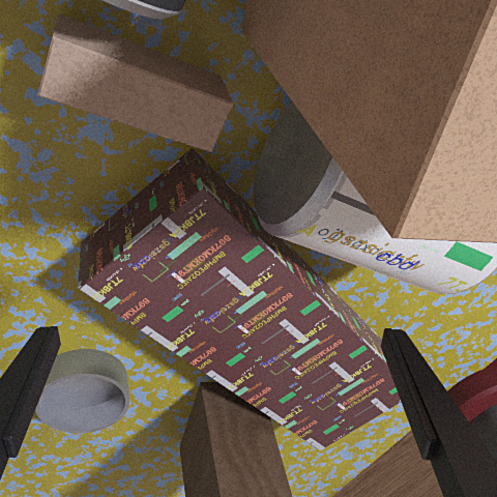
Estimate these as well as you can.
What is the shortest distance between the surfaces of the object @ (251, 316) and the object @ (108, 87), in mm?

15

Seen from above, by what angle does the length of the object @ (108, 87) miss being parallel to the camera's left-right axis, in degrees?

25

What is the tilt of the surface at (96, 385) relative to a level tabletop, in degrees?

0

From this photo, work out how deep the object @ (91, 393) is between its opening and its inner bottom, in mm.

18

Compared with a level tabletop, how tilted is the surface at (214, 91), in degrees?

89

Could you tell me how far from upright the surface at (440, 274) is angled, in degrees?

67

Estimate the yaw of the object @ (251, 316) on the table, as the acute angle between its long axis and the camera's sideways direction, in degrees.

52

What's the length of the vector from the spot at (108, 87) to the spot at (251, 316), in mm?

143

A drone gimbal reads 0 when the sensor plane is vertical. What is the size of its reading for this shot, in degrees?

52

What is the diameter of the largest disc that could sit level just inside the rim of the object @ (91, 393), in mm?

53

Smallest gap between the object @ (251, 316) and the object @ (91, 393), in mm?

52

